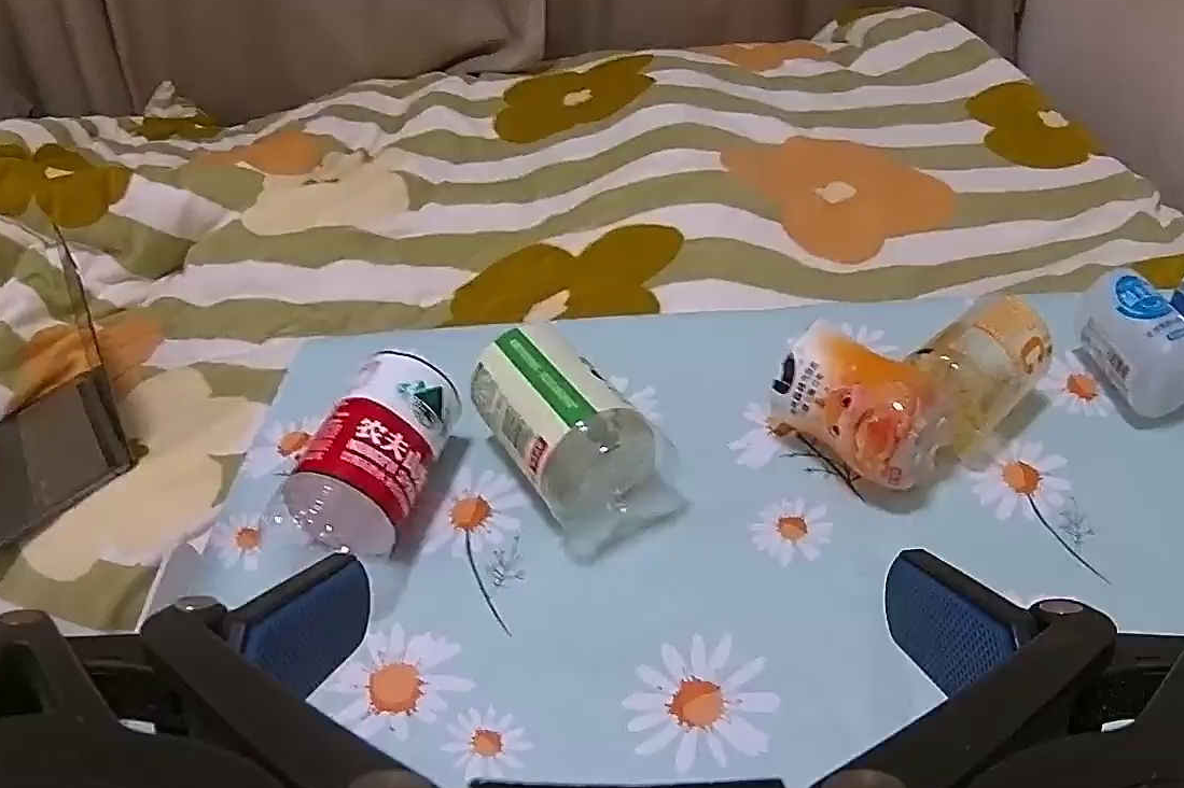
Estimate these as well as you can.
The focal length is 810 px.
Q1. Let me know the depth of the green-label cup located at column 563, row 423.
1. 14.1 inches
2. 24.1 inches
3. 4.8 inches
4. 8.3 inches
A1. 1.

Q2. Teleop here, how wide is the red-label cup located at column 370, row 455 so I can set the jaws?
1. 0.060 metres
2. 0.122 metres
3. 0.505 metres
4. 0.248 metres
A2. 1.

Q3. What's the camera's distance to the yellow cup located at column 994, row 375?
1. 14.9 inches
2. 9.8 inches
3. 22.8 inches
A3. 1.

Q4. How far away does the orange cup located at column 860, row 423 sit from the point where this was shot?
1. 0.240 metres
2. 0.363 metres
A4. 2.

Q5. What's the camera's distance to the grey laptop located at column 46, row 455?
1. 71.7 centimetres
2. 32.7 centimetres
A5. 1.

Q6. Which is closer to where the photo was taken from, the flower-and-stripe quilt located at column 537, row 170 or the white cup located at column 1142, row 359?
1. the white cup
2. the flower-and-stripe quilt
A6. 1.

